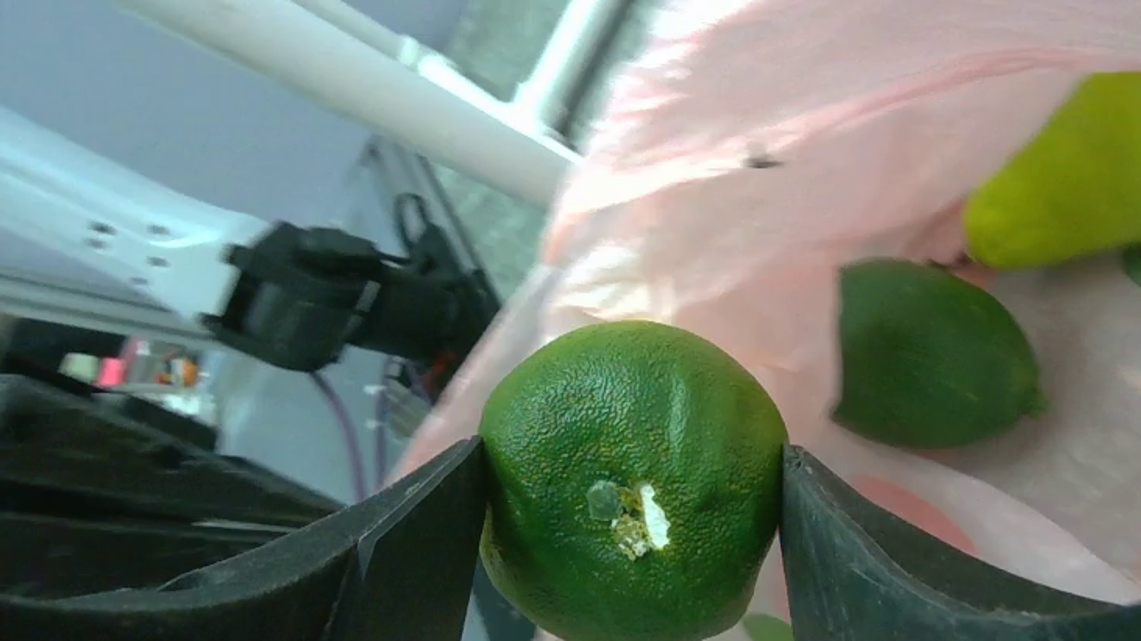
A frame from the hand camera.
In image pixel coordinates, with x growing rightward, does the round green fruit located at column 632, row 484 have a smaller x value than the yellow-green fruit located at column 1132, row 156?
yes
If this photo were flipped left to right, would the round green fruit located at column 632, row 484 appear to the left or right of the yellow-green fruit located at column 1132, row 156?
right
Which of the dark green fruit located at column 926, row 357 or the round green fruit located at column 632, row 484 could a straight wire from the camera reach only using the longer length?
the dark green fruit
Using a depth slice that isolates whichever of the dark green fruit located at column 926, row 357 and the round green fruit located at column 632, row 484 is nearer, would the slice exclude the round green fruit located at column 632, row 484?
no
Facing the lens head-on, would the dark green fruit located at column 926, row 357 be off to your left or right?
left
